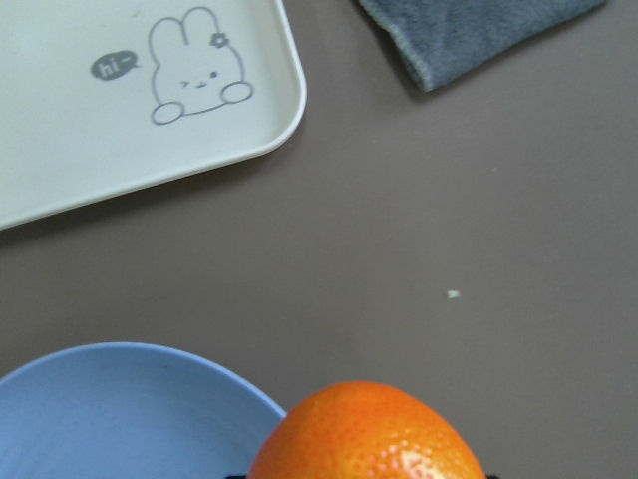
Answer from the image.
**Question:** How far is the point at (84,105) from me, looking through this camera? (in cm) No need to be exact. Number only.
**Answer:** 27

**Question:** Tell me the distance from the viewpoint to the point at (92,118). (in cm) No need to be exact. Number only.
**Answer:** 27

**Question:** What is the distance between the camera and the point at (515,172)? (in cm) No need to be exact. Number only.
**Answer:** 25

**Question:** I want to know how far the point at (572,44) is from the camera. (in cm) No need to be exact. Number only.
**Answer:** 25

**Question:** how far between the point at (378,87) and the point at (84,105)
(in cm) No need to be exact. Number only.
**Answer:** 17

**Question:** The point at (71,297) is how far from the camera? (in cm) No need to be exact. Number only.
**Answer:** 26

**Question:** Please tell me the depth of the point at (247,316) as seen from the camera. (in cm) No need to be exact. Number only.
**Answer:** 25

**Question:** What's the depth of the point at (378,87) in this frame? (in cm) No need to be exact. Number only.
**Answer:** 26

